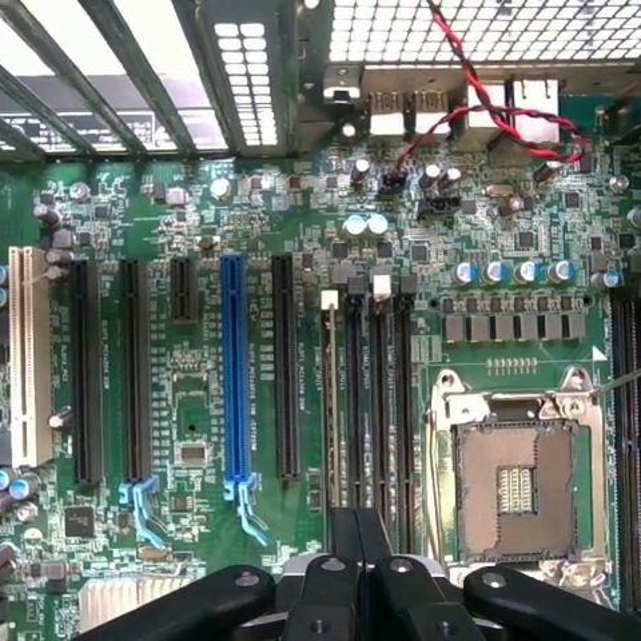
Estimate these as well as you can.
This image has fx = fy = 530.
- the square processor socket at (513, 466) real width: 4.9 centimetres.
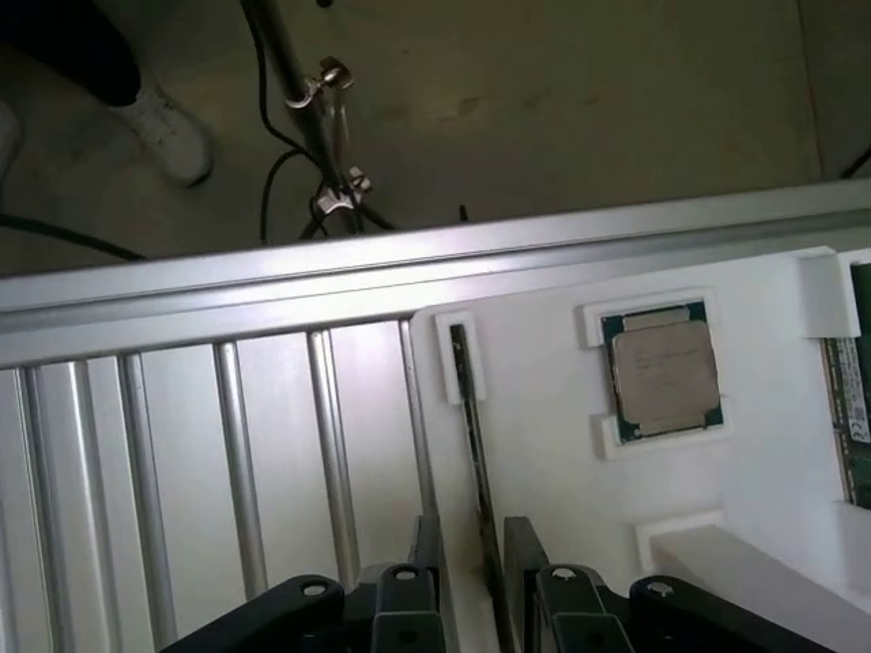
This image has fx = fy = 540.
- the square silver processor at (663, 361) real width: 4.2 centimetres.
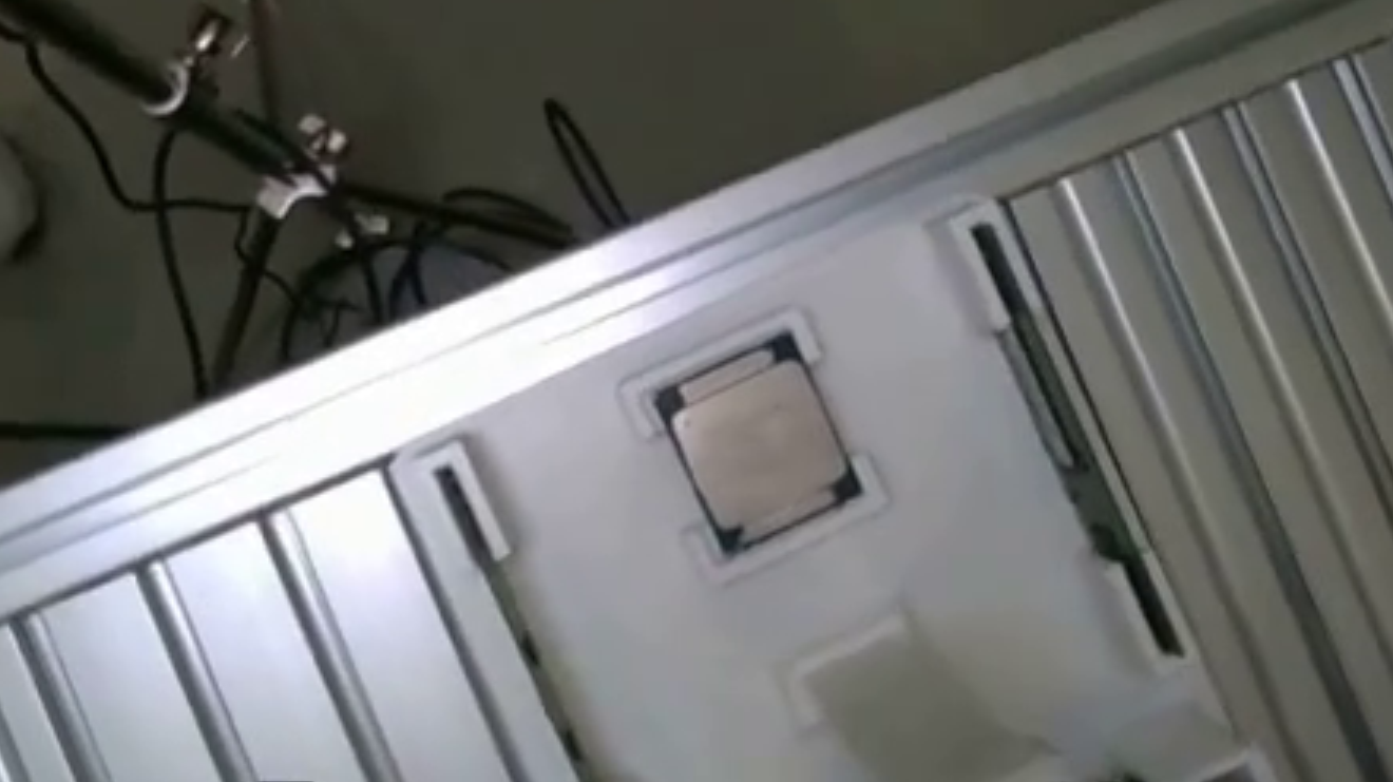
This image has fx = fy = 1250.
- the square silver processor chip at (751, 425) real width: 4.4 centimetres.
